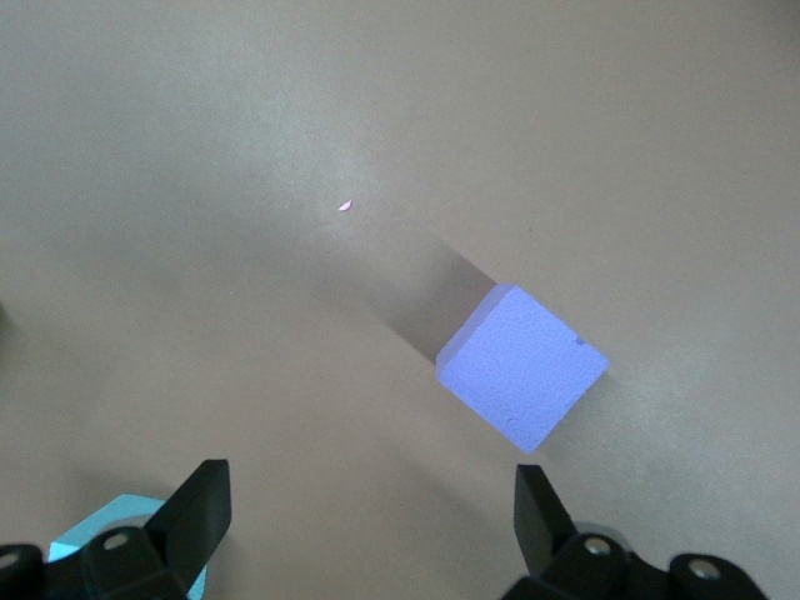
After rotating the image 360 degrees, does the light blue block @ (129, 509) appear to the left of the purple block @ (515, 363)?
Yes.
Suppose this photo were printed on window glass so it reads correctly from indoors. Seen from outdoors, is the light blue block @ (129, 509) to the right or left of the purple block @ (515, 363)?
Right.
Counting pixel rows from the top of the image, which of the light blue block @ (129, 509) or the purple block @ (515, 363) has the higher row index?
The light blue block.
